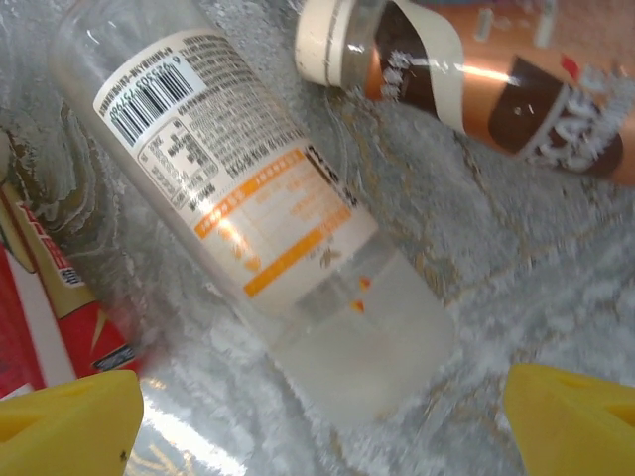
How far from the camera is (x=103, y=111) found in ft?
0.370

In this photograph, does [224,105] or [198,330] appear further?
[198,330]

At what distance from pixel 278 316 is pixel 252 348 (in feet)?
0.197

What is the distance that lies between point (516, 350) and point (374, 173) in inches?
3.91

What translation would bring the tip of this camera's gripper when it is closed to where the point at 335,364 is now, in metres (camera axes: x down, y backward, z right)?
(0.002, -0.022, 0.004)

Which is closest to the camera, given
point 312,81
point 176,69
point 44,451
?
point 44,451

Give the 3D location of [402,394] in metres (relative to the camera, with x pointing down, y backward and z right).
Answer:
(0.047, -0.116, 0.025)

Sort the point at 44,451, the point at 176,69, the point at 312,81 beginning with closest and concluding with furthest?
the point at 44,451 → the point at 176,69 → the point at 312,81

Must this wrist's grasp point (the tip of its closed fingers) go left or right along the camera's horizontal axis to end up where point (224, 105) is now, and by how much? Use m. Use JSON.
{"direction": "left", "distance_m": 0.028}

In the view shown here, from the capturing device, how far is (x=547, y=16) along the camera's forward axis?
11.9 centimetres

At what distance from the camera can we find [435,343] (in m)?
0.122

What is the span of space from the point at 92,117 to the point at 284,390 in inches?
4.94

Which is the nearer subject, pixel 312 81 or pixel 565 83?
pixel 565 83

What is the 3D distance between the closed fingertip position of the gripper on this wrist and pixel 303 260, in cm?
3.4

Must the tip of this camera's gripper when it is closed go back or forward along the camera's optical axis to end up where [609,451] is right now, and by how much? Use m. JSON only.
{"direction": "back", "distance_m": 0.032}

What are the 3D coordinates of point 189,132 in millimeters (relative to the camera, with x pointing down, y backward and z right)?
(-30, -109, -37)

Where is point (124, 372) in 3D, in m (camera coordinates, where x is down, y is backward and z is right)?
(0.030, -0.087, -0.044)

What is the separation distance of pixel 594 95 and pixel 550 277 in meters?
0.082

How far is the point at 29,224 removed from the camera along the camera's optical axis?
0.453ft

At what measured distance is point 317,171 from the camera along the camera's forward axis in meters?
0.119

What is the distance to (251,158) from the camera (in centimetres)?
11.0

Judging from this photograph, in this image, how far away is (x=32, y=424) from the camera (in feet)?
0.221

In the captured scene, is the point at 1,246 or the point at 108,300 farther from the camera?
the point at 108,300

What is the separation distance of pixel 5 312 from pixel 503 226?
184 mm

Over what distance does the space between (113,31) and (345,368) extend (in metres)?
0.122

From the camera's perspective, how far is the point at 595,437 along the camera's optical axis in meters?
0.064

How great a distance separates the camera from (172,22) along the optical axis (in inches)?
4.52
